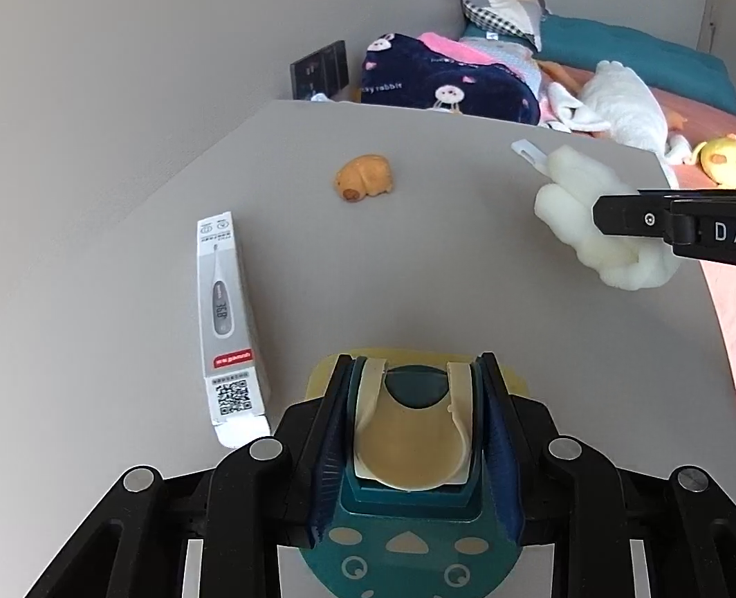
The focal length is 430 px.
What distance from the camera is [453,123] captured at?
43.4 centimetres

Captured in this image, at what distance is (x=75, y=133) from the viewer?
26.7cm

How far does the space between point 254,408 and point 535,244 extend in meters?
0.216

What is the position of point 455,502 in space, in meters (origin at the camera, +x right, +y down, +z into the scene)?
(0.024, 0.059, 0.112)

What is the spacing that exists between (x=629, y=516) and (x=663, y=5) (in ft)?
10.545

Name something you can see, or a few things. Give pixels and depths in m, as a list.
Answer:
- teal-and-cream toy (414,525): 0.117 m
- thermometer box (227,331): 0.211 m
- grey table (417,248): 0.290 m

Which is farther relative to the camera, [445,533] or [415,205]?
[415,205]

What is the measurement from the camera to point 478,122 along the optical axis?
0.435 metres

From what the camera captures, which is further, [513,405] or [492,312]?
[492,312]

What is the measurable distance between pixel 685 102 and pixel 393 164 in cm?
175.5

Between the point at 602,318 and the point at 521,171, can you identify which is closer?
the point at 602,318

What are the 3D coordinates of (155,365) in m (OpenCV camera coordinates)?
(-0.128, 0.040, 0.231)

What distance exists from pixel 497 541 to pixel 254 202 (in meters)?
0.308

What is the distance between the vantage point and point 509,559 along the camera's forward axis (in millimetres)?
108

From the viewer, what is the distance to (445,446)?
0.096 metres

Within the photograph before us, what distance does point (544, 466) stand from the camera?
0.239 ft

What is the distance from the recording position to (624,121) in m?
0.865

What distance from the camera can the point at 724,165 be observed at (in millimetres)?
814
